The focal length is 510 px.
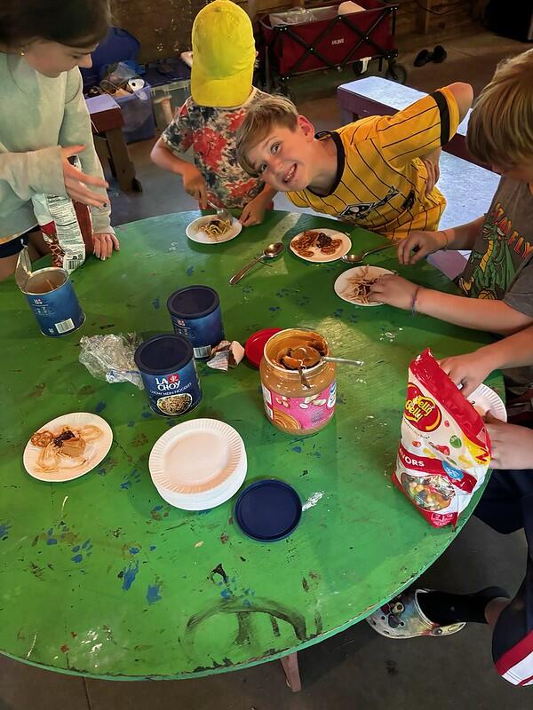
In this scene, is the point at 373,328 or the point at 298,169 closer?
the point at 373,328

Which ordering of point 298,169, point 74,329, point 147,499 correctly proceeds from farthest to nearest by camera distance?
point 298,169, point 74,329, point 147,499

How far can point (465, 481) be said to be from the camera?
752mm

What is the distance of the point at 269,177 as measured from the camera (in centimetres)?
151

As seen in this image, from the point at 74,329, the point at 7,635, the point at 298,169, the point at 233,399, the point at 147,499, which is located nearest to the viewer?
the point at 7,635

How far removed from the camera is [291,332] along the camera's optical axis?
3.13 feet

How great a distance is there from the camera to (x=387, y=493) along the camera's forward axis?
865mm

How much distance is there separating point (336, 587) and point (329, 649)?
2.64 ft

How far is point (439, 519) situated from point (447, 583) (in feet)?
2.83

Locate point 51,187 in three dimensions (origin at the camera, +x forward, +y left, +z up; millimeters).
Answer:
(1251, 522, 408)

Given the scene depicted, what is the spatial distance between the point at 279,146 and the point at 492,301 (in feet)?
2.43

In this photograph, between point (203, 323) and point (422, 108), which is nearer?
point (203, 323)

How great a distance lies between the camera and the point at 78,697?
1394 mm

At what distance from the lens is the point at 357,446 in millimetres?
936

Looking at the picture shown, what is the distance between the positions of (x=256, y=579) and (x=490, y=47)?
624cm

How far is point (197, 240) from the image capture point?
4.96 ft

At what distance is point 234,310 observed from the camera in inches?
49.7

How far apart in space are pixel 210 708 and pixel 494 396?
1.09 metres

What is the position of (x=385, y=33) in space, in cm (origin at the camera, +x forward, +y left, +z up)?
(454, -105, 285)

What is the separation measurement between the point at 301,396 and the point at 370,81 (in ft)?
9.67

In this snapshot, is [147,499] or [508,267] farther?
[508,267]

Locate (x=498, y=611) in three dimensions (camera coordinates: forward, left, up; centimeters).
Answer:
(124, -56, -62)

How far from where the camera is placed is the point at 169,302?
3.51 ft
